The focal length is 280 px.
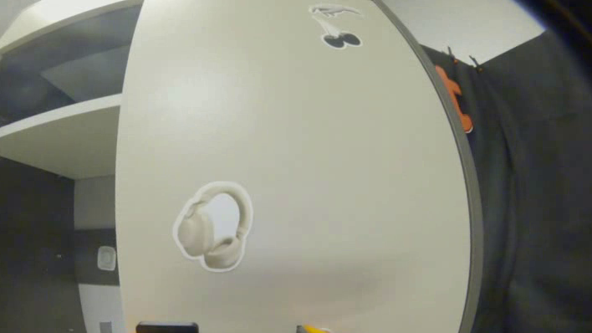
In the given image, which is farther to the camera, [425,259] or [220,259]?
[425,259]

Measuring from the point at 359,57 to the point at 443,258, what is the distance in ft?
0.603

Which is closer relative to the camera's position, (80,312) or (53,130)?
(53,130)

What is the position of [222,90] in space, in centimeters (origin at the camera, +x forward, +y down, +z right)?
(16.9, -5.9, -4.5)

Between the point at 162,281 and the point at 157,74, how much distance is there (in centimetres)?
16.1

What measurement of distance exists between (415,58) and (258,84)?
165 mm

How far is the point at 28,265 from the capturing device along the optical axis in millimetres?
208

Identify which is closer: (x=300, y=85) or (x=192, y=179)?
(x=192, y=179)

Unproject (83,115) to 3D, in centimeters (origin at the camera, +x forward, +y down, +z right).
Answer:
(19.5, -6.9, -19.5)

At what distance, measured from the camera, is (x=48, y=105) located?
30.0cm

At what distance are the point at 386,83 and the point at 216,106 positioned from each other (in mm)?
135

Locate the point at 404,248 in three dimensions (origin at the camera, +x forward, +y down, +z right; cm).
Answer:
(16.1, 5.5, 7.5)

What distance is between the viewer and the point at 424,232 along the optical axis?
0.551ft

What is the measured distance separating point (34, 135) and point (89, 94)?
0.242 meters

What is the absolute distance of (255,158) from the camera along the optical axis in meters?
0.158

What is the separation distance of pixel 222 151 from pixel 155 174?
0.043m

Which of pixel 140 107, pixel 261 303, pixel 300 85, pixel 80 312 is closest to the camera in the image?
pixel 261 303

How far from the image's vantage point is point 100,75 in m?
0.340

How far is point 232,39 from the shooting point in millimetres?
188

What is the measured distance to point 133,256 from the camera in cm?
12.3

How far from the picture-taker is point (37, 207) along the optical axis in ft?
0.856

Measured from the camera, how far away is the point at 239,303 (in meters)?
0.128

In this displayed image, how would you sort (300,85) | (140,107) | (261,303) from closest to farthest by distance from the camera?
(261,303), (140,107), (300,85)
